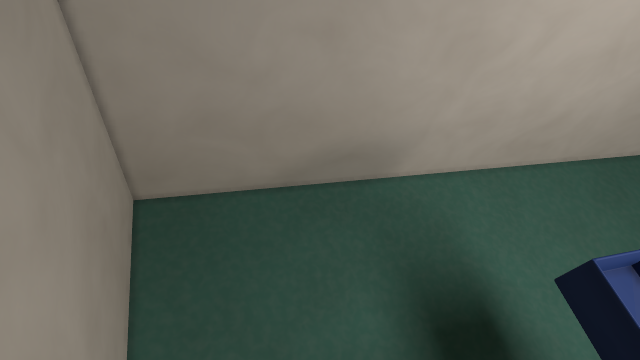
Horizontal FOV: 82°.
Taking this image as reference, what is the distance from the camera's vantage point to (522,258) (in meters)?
2.229

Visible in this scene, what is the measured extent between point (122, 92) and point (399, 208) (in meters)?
1.589

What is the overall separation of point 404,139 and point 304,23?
978 millimetres

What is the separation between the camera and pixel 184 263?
1.814 metres

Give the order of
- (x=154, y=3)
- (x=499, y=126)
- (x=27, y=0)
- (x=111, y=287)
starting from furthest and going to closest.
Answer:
1. (x=499, y=126)
2. (x=111, y=287)
3. (x=154, y=3)
4. (x=27, y=0)

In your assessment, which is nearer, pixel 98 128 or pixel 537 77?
pixel 98 128

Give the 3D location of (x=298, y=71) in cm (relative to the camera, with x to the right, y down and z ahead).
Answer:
(-8.8, -44.4, 151.7)

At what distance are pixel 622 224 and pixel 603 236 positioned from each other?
24.1cm

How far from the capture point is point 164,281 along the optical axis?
1.746 m

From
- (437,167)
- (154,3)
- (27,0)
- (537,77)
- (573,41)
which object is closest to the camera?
(27,0)

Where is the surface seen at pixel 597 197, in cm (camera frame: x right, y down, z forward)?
(200.1, 12.6, 267.5)

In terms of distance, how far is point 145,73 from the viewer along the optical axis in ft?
4.453

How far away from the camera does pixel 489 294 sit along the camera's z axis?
204.3 cm

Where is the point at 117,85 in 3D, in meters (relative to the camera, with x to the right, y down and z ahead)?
(-0.748, -0.349, 1.370)

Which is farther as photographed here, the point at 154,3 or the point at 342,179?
the point at 342,179

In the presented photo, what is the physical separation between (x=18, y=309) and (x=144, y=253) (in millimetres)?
1111

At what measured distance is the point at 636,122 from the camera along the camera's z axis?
259.2 centimetres

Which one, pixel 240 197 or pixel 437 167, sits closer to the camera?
pixel 240 197

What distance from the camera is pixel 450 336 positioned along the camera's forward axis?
6.106ft

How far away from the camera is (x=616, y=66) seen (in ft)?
6.576

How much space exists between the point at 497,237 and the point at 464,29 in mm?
1324

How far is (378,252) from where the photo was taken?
2.061 meters

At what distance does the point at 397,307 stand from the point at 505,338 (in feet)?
1.917
